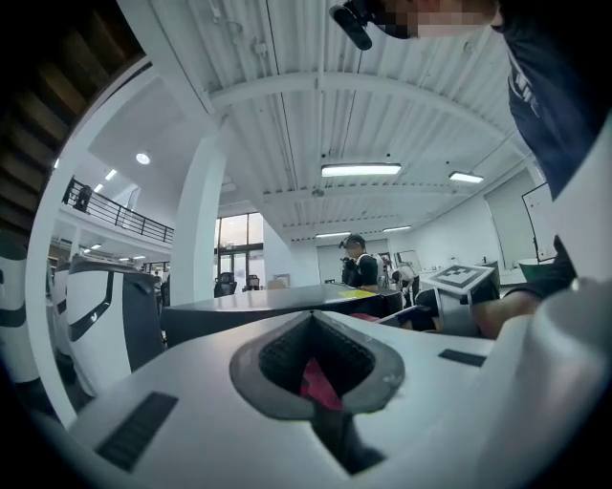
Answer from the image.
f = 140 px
When you look at this photo, can you tell me which of the two, the point at column 276, row 214 or the point at column 348, row 126, is positioned farther away from the camera that took it? -> It would be the point at column 276, row 214.
When you look at this photo, can you tell me which of the two, the point at column 338, row 193 or the point at column 318, row 145, is positioned farther away from the camera that took it? -> It would be the point at column 338, row 193.
When you look at this photo, can you tell me which of the two, the point at column 345, row 160 or the point at column 267, row 181, is positioned farther away from the camera that took it? -> It would be the point at column 267, row 181.
